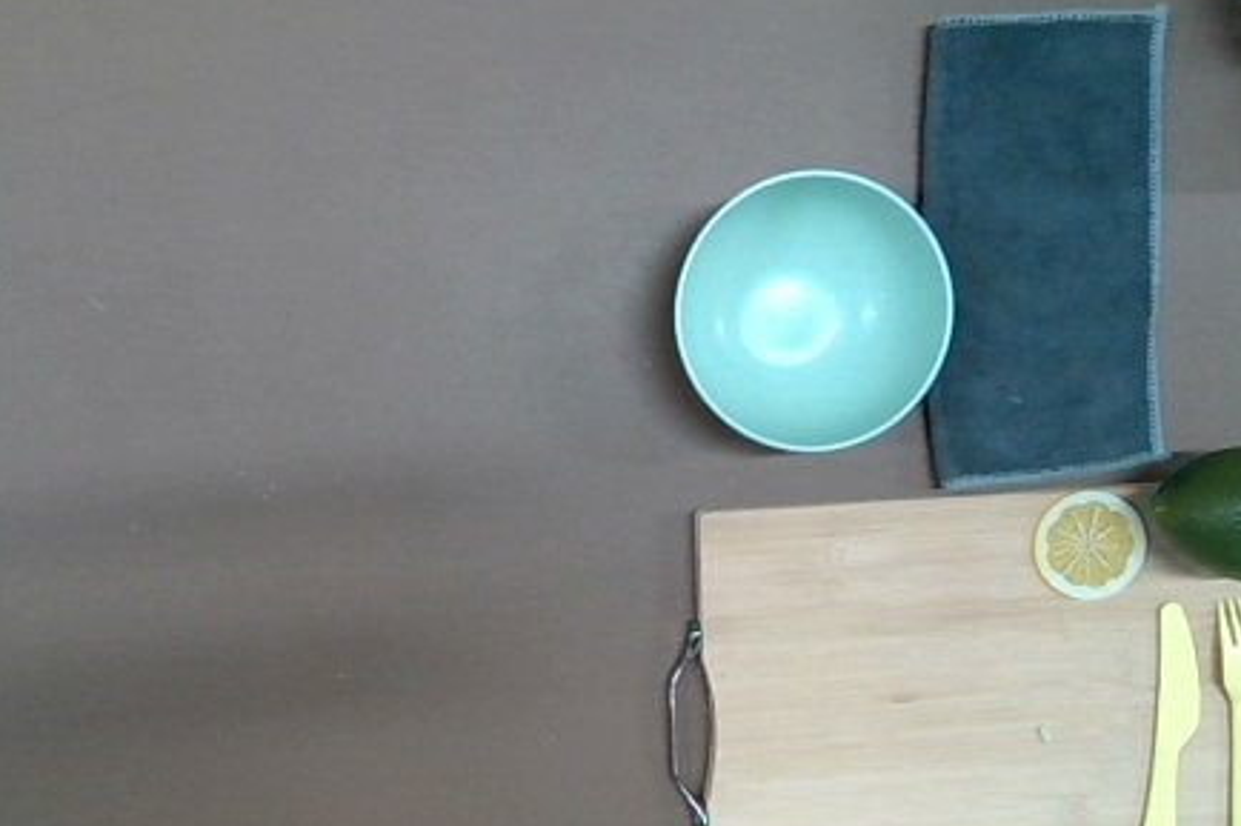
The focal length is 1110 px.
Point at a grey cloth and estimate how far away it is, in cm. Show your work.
Pixel: (1042, 101)
Edges: (1043, 15), (1043, 478)
Size in pixels = 478 - 15 = 463 px
Physical size ≈ 23.7 cm
Distance from the camera = focal length · physical size / size in pixels = 1110 · 23.7 / 463 = 56.8 cm
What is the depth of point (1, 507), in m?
0.589
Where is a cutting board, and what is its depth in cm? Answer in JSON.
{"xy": [933, 721], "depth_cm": 59.0}
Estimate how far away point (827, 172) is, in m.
0.526
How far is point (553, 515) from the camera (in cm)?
58.9
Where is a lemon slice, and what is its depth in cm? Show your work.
Pixel: (1093, 535)
Edges: (1036, 544), (1145, 544)
Size in pixels = 1145 - 1036 = 109 px
Physical size ≈ 5.7 cm
Distance from the camera = focal length · physical size / size in pixels = 1110 · 5.7 / 109 = 58.0 cm
